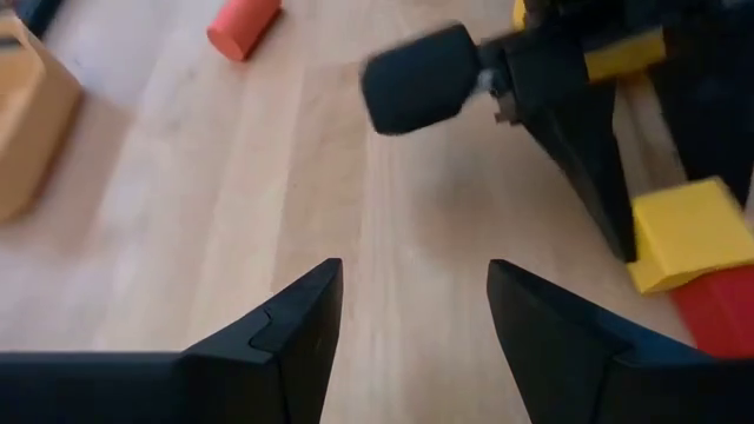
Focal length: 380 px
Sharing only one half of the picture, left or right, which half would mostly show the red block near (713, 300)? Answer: Right
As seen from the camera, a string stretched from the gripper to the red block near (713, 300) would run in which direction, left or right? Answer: Right
